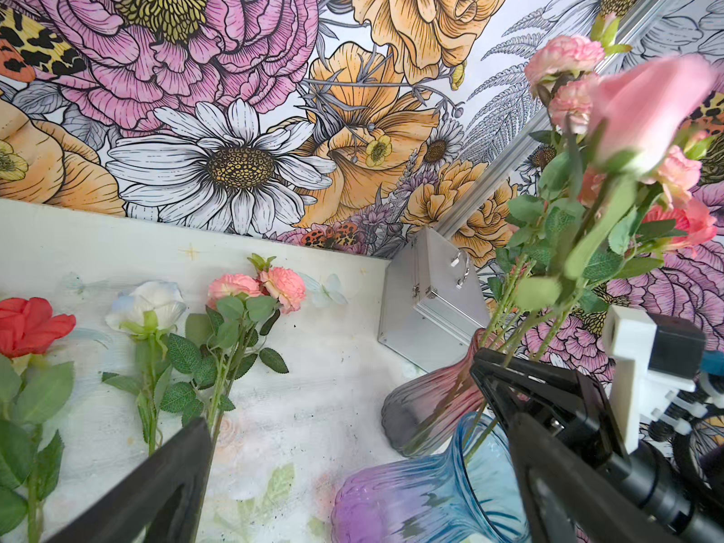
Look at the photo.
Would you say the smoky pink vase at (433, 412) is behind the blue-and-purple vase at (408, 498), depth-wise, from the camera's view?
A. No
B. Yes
B
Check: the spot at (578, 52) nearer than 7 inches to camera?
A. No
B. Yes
A
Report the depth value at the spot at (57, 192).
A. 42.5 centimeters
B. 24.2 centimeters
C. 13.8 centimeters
A
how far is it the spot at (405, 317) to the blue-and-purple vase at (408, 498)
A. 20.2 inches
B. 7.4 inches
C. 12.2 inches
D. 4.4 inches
C
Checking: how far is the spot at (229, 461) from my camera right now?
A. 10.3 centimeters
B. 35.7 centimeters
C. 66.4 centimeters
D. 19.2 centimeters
B
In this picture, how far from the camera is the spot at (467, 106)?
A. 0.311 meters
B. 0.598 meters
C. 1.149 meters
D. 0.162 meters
B
